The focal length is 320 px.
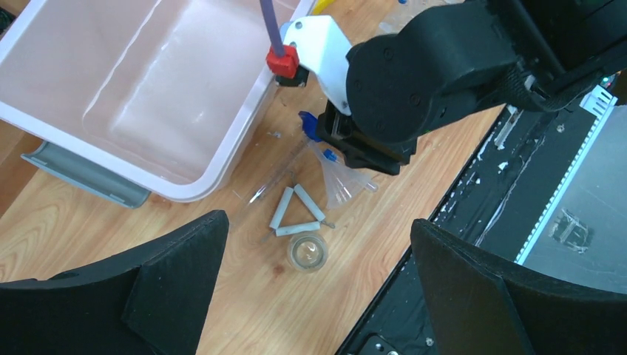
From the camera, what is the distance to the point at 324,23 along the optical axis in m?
0.236

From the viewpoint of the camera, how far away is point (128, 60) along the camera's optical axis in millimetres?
381

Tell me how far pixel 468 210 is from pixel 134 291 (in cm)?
42.6

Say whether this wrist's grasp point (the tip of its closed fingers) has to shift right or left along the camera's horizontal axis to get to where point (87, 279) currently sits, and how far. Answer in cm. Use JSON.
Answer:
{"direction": "left", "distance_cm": 4.8}

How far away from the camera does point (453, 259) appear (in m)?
0.100

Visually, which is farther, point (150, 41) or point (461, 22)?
point (150, 41)

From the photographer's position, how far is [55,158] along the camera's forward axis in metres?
0.267

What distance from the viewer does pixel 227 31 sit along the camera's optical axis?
432mm

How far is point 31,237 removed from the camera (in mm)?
374

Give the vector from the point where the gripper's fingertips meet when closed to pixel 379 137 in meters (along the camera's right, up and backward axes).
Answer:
(0.034, 0.043, -0.029)

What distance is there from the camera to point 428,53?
14.1cm

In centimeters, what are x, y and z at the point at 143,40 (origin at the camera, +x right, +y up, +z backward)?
(-21.7, 17.3, -39.0)

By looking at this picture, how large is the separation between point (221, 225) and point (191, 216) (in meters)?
0.279

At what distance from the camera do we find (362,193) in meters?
0.418

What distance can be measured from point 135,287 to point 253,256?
32.5 cm

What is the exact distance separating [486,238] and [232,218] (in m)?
0.332

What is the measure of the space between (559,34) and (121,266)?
0.211m

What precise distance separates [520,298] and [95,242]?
445mm

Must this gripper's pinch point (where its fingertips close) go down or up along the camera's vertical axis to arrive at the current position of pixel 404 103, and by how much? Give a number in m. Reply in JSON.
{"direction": "up", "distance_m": 0.057}

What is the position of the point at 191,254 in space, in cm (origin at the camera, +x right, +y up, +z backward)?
(-4.4, -2.5, -11.0)

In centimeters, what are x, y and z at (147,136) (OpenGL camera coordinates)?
(-21.7, 5.6, -40.0)

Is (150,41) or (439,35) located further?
(150,41)

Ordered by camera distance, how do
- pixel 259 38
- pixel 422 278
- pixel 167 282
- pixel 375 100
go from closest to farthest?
pixel 167 282
pixel 422 278
pixel 375 100
pixel 259 38

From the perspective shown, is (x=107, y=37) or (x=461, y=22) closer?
(x=461, y=22)

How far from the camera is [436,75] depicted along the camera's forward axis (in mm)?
141

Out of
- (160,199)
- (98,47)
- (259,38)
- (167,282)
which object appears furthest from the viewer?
(259,38)

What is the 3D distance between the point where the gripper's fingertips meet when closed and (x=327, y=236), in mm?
261
